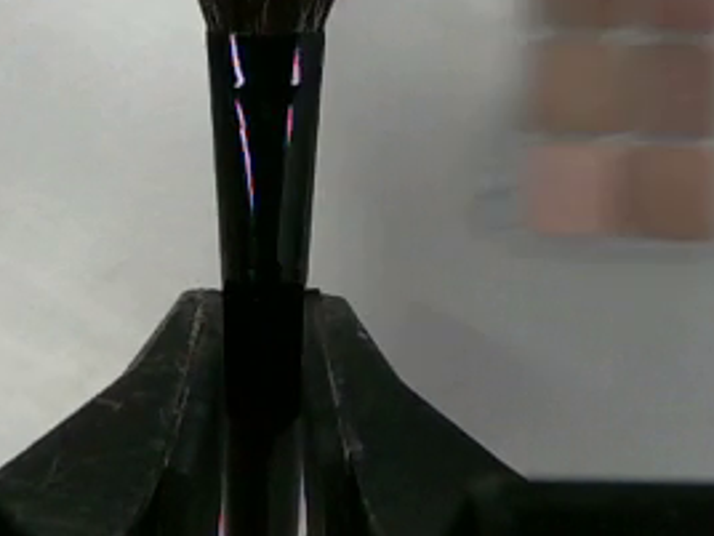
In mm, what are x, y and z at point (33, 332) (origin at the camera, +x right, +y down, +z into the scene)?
(-70, 14, 224)

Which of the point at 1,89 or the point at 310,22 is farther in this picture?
the point at 1,89

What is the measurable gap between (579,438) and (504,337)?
27 millimetres

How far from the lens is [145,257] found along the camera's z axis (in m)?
0.222

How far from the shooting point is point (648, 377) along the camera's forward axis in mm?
231

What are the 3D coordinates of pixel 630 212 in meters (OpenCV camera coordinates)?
(0.056, -0.012, 0.224)

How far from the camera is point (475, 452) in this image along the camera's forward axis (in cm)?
9.0

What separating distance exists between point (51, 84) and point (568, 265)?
0.116 metres

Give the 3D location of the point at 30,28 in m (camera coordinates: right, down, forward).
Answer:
(-0.069, -0.051, 0.213)

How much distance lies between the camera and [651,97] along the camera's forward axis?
0.220 m

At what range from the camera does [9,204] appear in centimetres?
21.9

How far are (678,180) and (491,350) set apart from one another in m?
0.052

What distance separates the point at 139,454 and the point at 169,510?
0.039ft

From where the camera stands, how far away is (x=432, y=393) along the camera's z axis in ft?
0.754

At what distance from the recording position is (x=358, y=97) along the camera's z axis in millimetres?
219

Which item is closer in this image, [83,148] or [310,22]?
[310,22]

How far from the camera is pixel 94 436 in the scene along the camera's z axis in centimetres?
9.2

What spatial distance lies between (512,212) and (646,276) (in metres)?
0.031

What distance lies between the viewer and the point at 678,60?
219mm

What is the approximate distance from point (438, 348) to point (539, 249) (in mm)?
30
